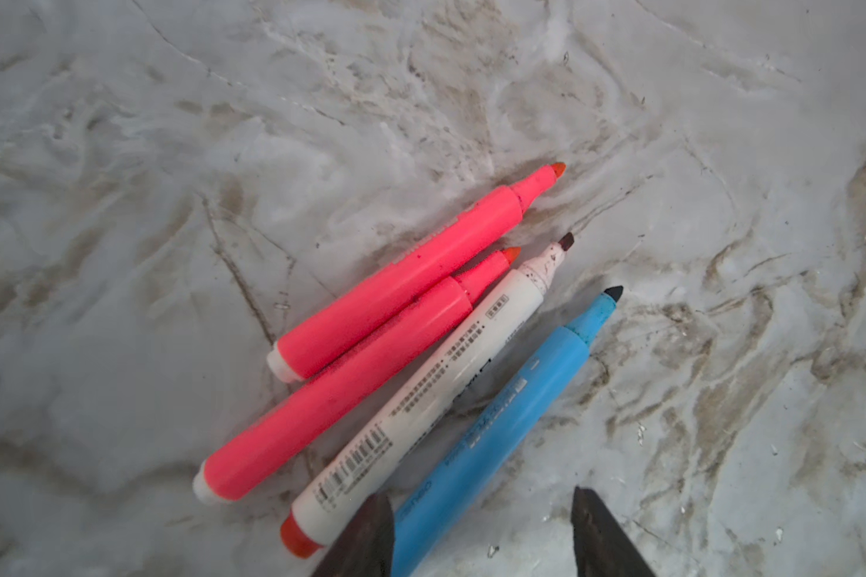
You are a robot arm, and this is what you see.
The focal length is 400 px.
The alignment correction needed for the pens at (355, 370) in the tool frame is 42 millimetres left and 8 millimetres up.
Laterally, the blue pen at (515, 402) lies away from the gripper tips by 9 millimetres right.
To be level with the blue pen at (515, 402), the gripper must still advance 37 millimetres.
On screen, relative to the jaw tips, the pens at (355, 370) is higher.
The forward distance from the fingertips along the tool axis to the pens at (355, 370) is 40 millimetres.
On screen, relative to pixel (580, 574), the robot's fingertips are higher.
